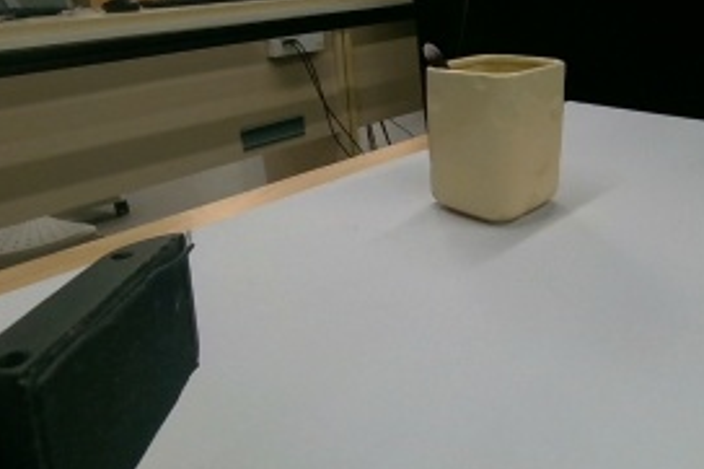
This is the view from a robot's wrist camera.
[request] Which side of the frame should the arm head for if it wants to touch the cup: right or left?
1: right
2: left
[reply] 1
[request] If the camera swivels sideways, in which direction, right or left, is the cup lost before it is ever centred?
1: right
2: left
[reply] 2
